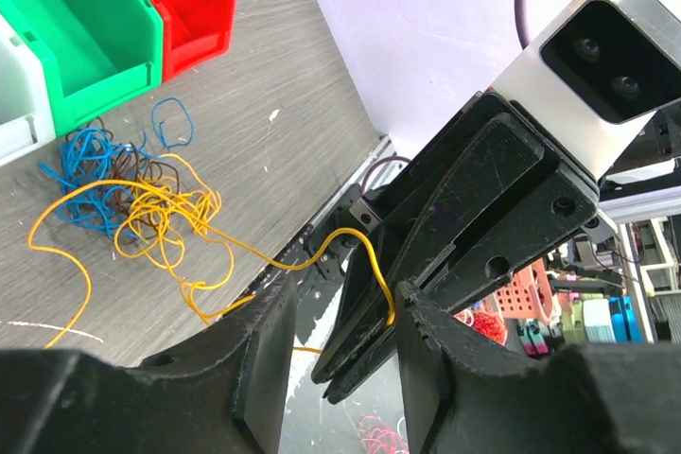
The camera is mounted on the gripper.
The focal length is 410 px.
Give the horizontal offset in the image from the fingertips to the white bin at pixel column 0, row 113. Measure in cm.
25.2 cm left

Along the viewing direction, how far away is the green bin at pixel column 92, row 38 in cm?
around 37.5 cm

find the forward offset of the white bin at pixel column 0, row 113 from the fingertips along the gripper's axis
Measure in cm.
around 17.1 cm

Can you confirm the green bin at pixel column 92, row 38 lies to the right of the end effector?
no

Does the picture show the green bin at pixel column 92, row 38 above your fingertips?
yes

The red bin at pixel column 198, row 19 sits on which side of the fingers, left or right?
left

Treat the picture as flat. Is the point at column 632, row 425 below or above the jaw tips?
below

